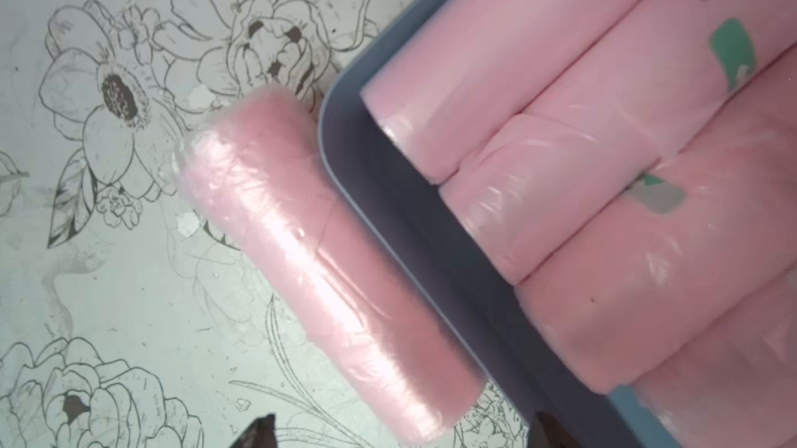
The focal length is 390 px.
- If this picture were projected onto a screen, which side would the roll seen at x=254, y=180 be on for the audience in front: right or left?
= left
- Which half of the photo would a careless crop have to discard to lose the roll, left or right?
= left
